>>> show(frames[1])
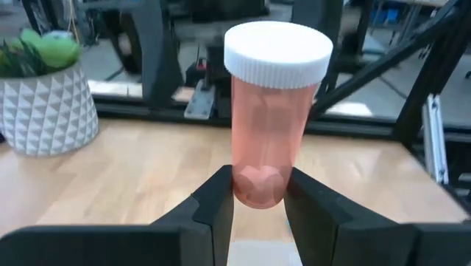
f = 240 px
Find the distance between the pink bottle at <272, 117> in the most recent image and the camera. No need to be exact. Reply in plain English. From the lens, the pink bottle at <272, 117> in the most recent image is about 6 centimeters away.
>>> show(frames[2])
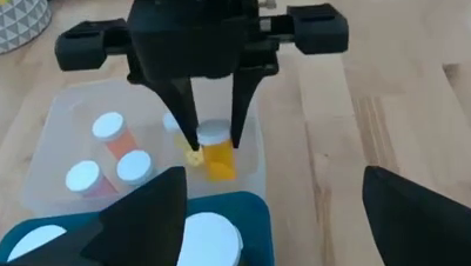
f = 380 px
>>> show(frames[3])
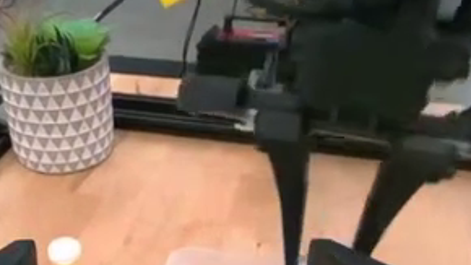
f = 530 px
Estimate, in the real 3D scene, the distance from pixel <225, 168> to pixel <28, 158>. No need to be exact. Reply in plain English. The direct distance between pixel <225, 168> and pixel <28, 158> works out to 24 centimeters.
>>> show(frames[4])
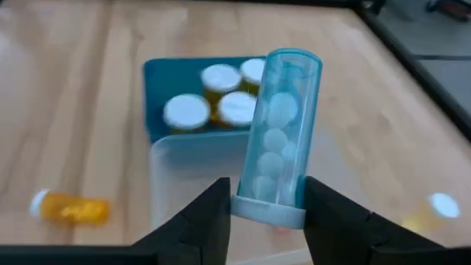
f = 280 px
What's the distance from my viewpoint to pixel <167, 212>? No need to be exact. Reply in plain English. Seen from the camera, pixel <167, 212> lies at a depth of 29 centimeters.
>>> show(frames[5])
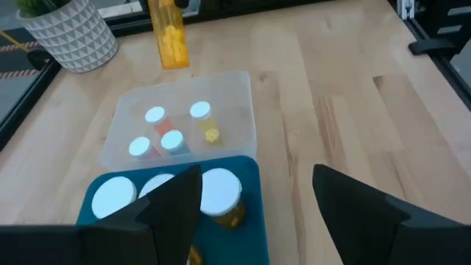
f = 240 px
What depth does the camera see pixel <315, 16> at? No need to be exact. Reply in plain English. The camera depth at pixel <315, 16> is 48 centimeters.
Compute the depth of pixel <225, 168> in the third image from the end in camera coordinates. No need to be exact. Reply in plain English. The image puts pixel <225, 168> in the third image from the end at a depth of 64 centimeters.
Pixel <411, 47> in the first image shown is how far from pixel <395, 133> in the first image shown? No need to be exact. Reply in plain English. The distance of pixel <395, 133> in the first image shown from pixel <411, 47> in the first image shown is about 17 centimeters.
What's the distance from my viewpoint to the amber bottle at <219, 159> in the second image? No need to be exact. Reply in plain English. The amber bottle at <219, 159> in the second image sits 28 centimeters from the camera.
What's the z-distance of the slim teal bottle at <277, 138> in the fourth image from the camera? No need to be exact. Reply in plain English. The depth of the slim teal bottle at <277, 138> in the fourth image is 10 centimeters.
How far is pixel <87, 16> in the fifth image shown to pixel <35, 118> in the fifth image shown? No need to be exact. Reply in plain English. The segment joining pixel <87, 16> in the fifth image shown and pixel <35, 118> in the fifth image shown has a length of 22 centimeters.
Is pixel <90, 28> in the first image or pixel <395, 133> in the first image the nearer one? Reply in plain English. Looking at pixel <90, 28> in the first image and pixel <395, 133> in the first image, what sits nearer the lens is pixel <395, 133> in the first image.
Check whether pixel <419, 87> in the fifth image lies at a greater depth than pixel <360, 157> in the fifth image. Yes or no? yes
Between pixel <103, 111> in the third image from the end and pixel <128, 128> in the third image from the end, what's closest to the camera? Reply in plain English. From the camera's viewpoint, the closer of pixel <103, 111> in the third image from the end and pixel <128, 128> in the third image from the end is pixel <103, 111> in the third image from the end.
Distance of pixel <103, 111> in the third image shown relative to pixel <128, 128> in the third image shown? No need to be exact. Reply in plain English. The actual distance between pixel <128, 128> in the third image shown and pixel <103, 111> in the third image shown is close to 10 centimeters.
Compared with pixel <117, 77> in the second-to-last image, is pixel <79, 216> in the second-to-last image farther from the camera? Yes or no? no
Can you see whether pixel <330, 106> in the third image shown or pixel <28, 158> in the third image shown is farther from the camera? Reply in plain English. Of pixel <330, 106> in the third image shown and pixel <28, 158> in the third image shown, the one farther from the camera is pixel <28, 158> in the third image shown.
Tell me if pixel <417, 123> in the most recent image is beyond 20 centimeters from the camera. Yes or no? yes
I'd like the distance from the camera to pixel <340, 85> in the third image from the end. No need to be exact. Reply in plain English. The camera depth at pixel <340, 85> in the third image from the end is 26 centimeters.
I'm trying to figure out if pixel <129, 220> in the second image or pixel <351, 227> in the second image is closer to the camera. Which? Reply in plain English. Of pixel <129, 220> in the second image and pixel <351, 227> in the second image, the one in front from the camera's view is pixel <129, 220> in the second image.
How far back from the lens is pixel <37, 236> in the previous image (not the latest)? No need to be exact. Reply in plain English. The depth of pixel <37, 236> in the previous image (not the latest) is 25 centimeters.
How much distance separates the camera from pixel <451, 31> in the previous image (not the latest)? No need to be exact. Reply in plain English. The z-distance from the camera to pixel <451, 31> in the previous image (not the latest) is 273 centimeters.
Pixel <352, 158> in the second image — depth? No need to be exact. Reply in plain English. By my estimate, pixel <352, 158> in the second image is 33 centimeters from the camera.
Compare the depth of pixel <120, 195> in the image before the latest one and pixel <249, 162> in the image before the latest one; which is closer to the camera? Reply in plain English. Looking at pixel <120, 195> in the image before the latest one and pixel <249, 162> in the image before the latest one, the camera sits closer to pixel <249, 162> in the image before the latest one.
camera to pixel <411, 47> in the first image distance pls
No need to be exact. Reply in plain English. The distance between the camera and pixel <411, 47> in the first image comes out to 38 centimeters.
